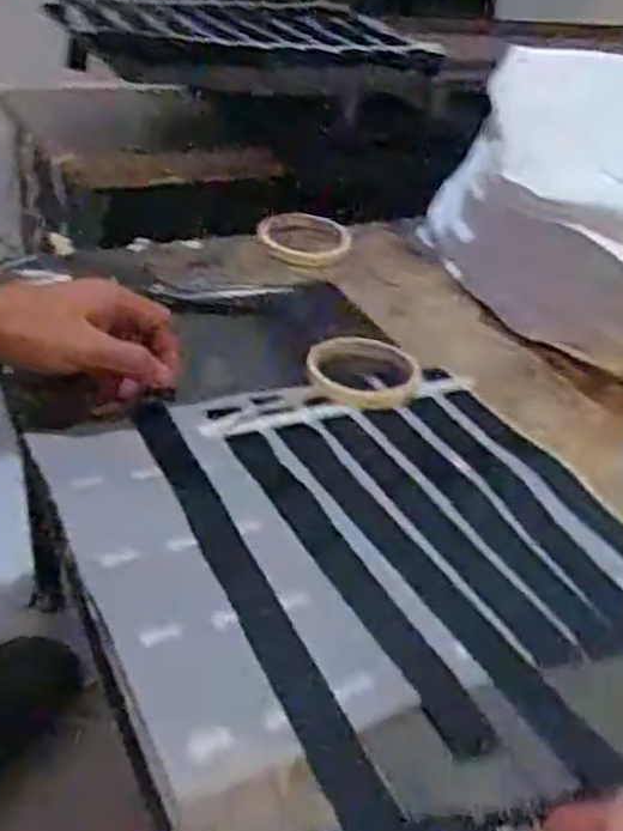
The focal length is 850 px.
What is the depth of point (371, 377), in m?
0.649
